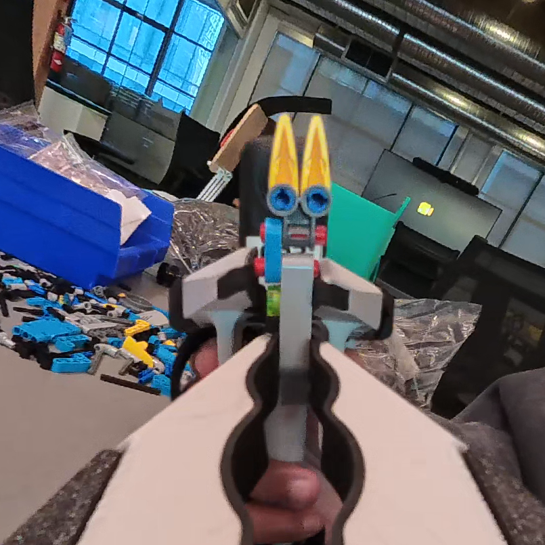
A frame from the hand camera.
**Question:** Please give distance of the spot at pixel (45, 466) from the spot at pixel (110, 515). (Unit: m) Answer in a sentence.
**Answer:** Going straight from the spot at pixel (45, 466) to the spot at pixel (110, 515) covers 0.248 m.

**Question:** The spot at pixel (284, 135): more than 0.094 m from the lens or not? Reply YES or NO.
**Answer:** YES

**Question:** Find the distance between the spot at pixel (45, 466) and the camera. (Unit: m) Answer in a sentence.
**Answer:** The estimated depth of the spot at pixel (45, 466) from the camera is 0.291 m.

**Question:** How far from the camera would you say the spot at pixel (390, 520) is (m)? Answer in a sentence.
**Answer:** The depth of the spot at pixel (390, 520) is 0.073 m.

**Question:** The spot at pixel (159, 211) or the spot at pixel (110, 515), which one's closer? Answer in a sentence.
**Answer:** Looking at the spot at pixel (110, 515) and the spot at pixel (159, 211), what sits nearer the lens is the spot at pixel (110, 515).

**Question:** Work out how far the spot at pixel (385, 517) is from the camera's viewpoint. (Unit: m) Answer in a sentence.
**Answer:** The depth at the spot at pixel (385, 517) is 0.074 m.

**Question:** From the camera, how far is the spot at pixel (338, 212) (m)? Answer in a sentence.
**Answer:** The camera is separated from the spot at pixel (338, 212) by 1.569 m.

